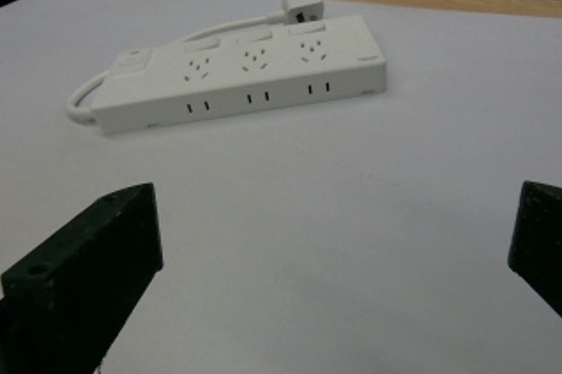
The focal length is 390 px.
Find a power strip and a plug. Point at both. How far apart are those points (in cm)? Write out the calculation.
Power strip: at (288, 66), depth ~ 27.5 cm
Plug: at (301, 2), depth ~ 34.1 cm
Difference in the image plane ~ 7.5 cm
Depth difference = 34.1 - 27.5 = 6.6 cm
Straight-line distance = sqrt(difference in the image plane**2 + depth difference**2) = sqrt(7.5**2 + 6.6**2) = 10.0 cm
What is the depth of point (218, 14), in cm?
43.0
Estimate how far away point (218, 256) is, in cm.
19.4
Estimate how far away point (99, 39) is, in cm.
42.6
